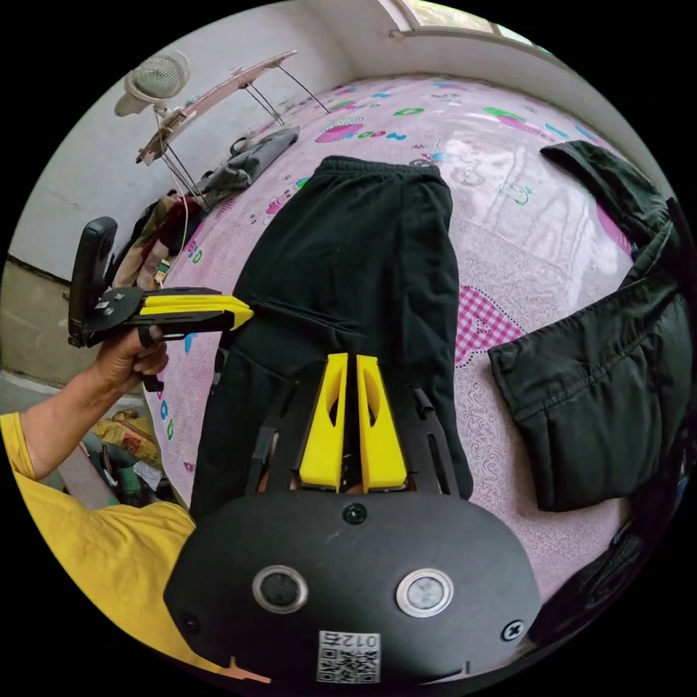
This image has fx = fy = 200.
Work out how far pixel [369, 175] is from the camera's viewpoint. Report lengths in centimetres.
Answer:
19.7
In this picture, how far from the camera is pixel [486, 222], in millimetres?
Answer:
180
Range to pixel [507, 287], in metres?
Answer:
0.161
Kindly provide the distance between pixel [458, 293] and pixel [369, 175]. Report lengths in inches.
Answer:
7.4
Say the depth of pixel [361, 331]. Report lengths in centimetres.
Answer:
19.2
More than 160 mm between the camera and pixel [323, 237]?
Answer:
yes
